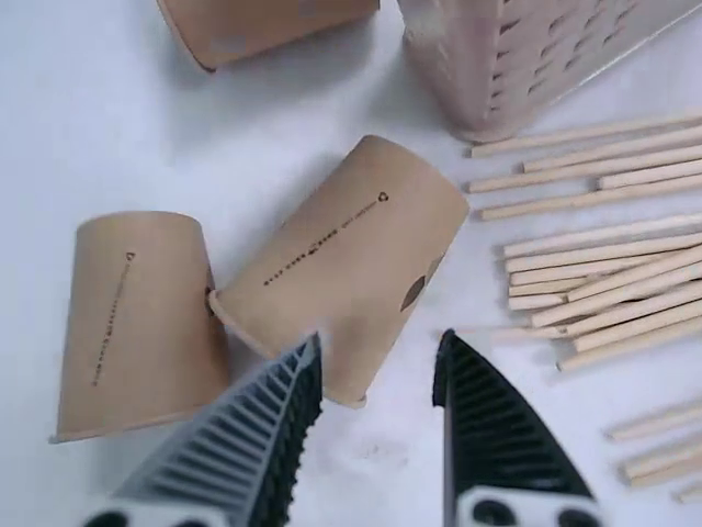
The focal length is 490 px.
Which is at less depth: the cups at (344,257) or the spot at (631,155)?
the cups at (344,257)
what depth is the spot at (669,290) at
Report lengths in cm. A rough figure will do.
~19 cm
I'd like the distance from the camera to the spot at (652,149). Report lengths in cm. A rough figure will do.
~20 cm
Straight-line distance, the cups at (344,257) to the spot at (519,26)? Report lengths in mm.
~84 mm
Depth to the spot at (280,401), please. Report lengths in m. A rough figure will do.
~0.10 m
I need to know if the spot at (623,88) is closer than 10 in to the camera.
yes
